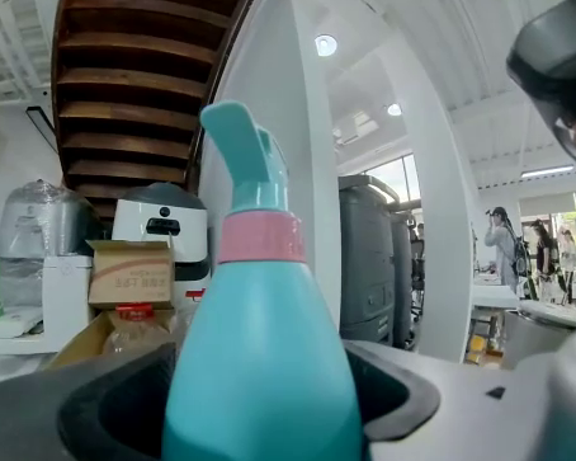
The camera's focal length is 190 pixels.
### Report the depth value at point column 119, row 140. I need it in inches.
47.8

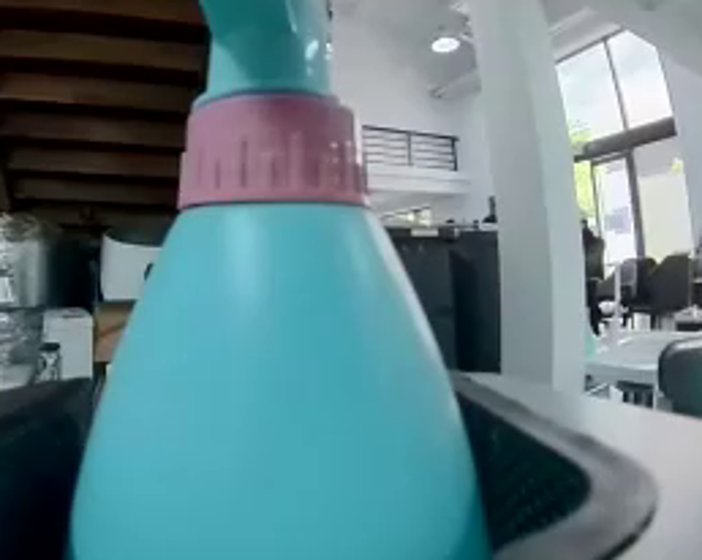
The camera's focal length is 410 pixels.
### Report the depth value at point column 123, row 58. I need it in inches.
65.3

